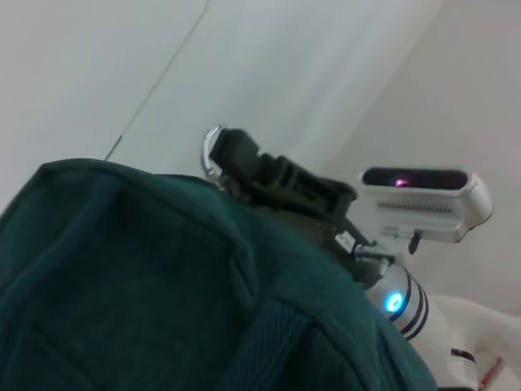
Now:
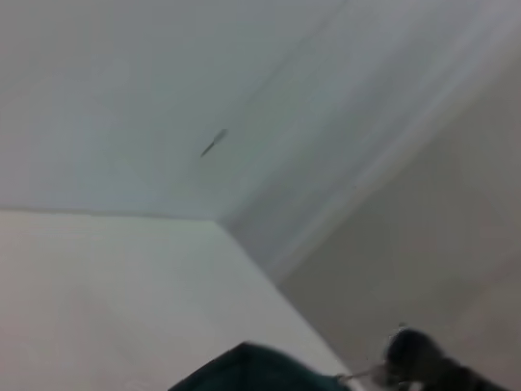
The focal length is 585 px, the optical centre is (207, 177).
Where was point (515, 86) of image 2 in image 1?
[394, 98]
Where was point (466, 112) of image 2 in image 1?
[357, 128]
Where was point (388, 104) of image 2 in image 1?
[277, 116]
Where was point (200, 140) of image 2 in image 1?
[102, 144]
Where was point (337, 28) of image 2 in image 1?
[205, 36]
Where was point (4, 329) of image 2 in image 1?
out of view
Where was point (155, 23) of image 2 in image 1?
[36, 25]
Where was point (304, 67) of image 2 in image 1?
[185, 74]
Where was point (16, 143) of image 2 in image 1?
out of view
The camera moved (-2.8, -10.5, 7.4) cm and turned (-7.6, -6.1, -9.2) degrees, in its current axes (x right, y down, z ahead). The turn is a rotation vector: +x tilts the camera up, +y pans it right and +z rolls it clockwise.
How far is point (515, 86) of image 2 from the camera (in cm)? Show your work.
Same point in image 1: (394, 98)
Lens distortion: small
Corrected for the turn = (394, 98) rotated by (7.6, 6.1, 9.2) degrees = (488, 51)
Shift in y = 51 − 86 = -35 px
Pixels from centre = 51 − 177 = -126 px
Depth = (focal length × move down − pixels from centre × move ahead) / shift = (585 × (-10.5) − (-126) × 7.4) / (-35) = (-6142.5 − (-932.4)) / (-35) = -5210.1 / (-35) = 148.9 cm
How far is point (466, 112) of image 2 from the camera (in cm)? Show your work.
Same point in image 1: (357, 128)
Lens distortion: small
Corrected for the turn = (357, 128) rotated by (7.6, 6.1, 9.2) degrees = (441, 77)
Shift in y = 77 − 112 = -35 px
Pixels from centre = 77 − 177 = -100 px
Depth = (focal length × move down − pixels from centre × move ahead) / shift = (585 × (-10.5) − (-100) × 7.4) / (-35) = (-6142.5 − (-740)) / (-35) = -5402.5 / (-35) = 154.4 cm
